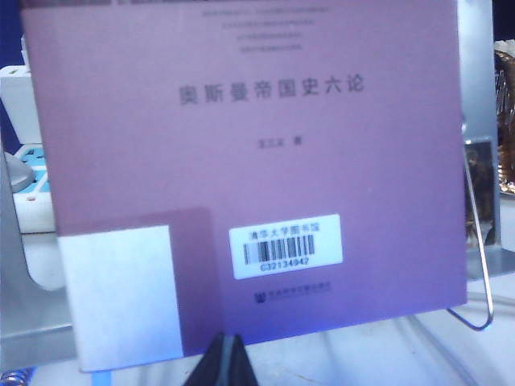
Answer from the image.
Q1. Does the barcode sticker have a width larger than 40 mm? Reply YES or NO.
A1. NO

Q2. in the photo, does the barcode sticker have to go down or up to get to the purple book?
A2. up

